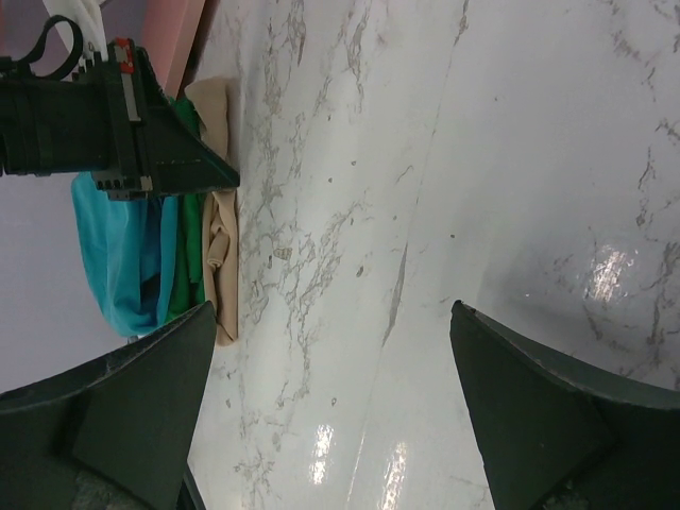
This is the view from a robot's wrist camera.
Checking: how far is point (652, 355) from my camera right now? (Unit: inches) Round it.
It's roughly 5 inches from the lens.
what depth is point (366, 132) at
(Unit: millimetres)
Around 218 millimetres.
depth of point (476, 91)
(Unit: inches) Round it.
About 6 inches.
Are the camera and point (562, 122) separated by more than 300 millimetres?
no
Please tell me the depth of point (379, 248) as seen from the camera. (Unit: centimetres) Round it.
21 centimetres from the camera.
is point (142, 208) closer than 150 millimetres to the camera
no
